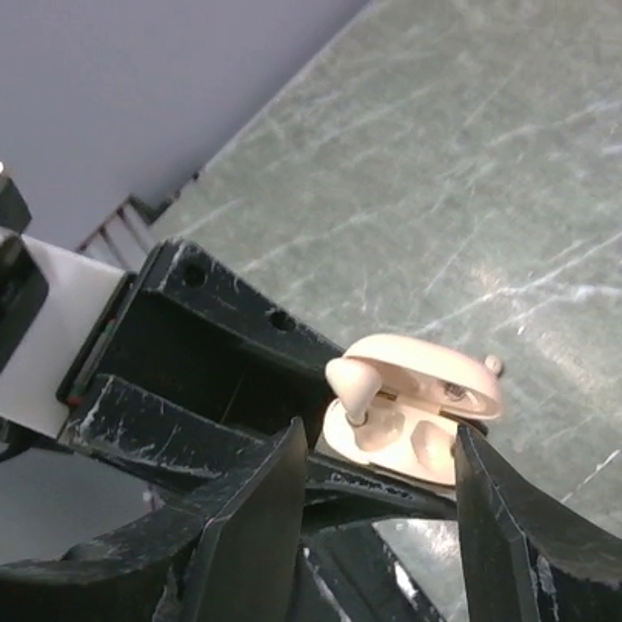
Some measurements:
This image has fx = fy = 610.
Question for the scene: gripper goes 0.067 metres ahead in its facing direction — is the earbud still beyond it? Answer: no
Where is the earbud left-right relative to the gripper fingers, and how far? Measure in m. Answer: left 0.008
